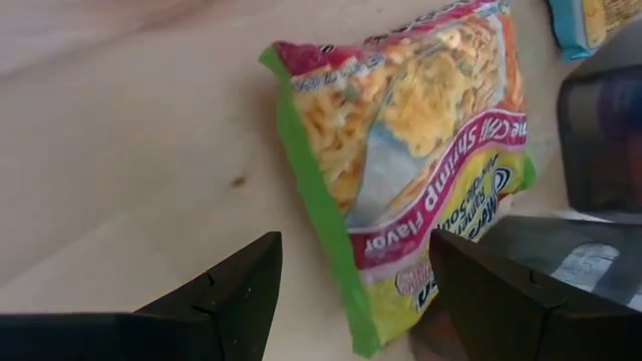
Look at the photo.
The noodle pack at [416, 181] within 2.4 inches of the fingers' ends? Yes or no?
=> yes
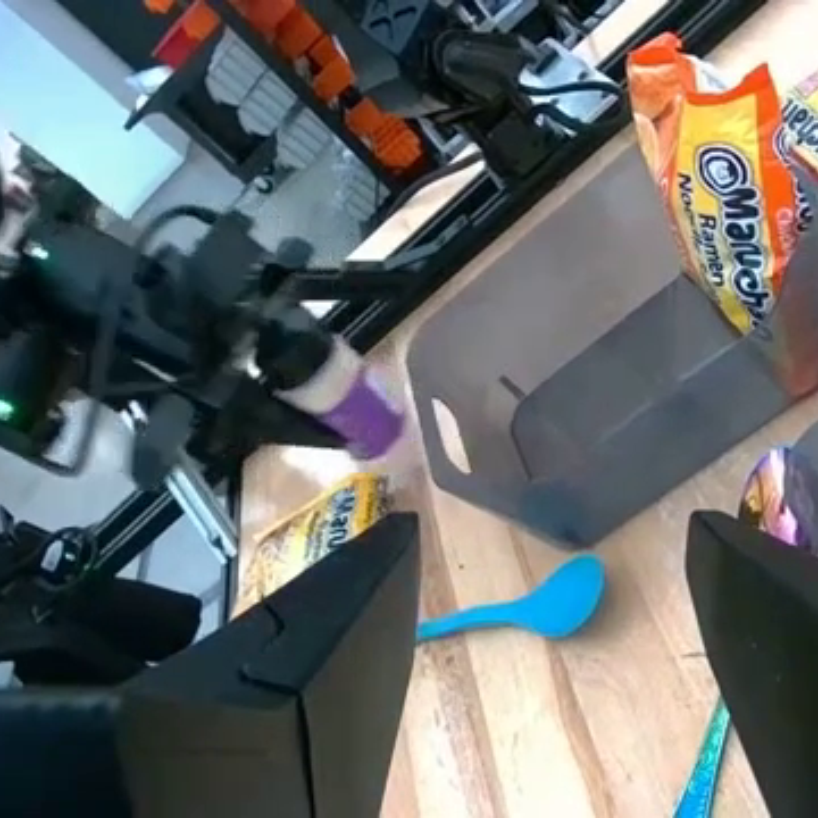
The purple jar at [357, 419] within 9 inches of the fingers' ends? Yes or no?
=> no
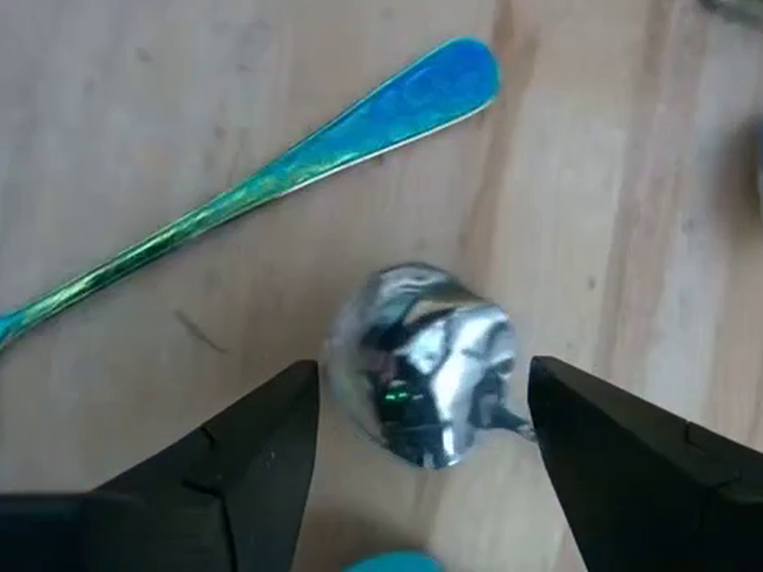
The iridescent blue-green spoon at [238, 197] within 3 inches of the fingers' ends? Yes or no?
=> yes
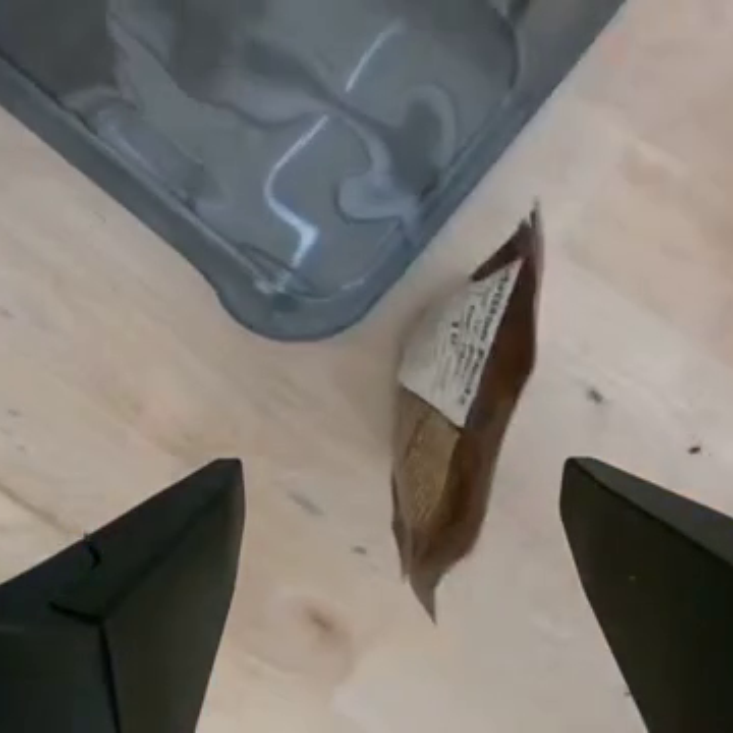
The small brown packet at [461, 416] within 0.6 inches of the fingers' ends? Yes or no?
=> no
